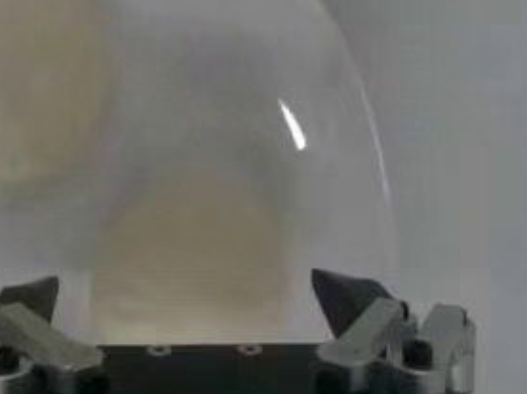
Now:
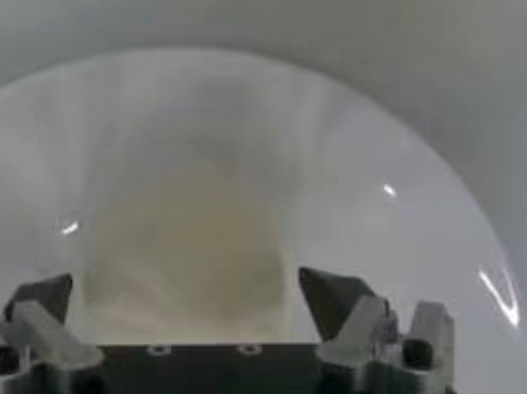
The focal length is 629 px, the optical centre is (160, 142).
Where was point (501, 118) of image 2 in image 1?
out of view
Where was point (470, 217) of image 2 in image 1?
[308, 7]
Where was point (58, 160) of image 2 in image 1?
out of view
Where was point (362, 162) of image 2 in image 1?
out of view
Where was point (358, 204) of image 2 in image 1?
out of view
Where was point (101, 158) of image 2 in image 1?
out of view
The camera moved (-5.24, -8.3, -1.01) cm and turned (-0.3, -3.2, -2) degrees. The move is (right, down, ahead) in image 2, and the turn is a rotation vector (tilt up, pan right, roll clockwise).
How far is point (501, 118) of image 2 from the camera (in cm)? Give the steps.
Same point in image 1: out of view, so can't triangulate
Estimated depth ≈ 29.1 cm
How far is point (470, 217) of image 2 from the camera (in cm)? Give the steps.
Same point in image 1: (308, 7)
Lens distortion: small
With the camera's turn undone = (308, 7) rotated by (0.3, 3.2, 2) degrees = (351, 7)
Disparity in y = 7 - 217 = -210 px
Pixels from centre = 7 - 142 = -135 px
Depth = (focal length × move down - pixels from centre × move ahead) / disparity = (629 × (-8.3) - (-135) × (-1.01)) / (-210) = (-5220.7 - 136.35) / (-210) = -5357.05 / (-210) = 25.5 cm
